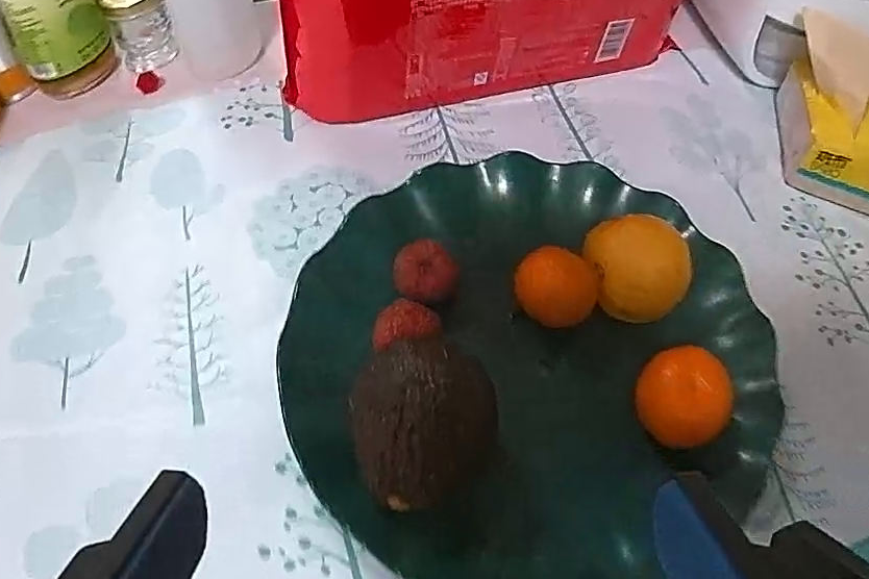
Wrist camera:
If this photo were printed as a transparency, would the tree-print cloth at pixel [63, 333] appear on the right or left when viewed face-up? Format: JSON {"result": "left"}
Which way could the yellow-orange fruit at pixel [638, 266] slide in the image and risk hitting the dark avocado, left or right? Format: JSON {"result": "left"}
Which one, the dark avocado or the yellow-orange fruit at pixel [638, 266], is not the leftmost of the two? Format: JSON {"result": "the yellow-orange fruit"}
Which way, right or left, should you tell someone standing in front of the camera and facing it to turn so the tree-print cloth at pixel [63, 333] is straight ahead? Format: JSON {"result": "right"}
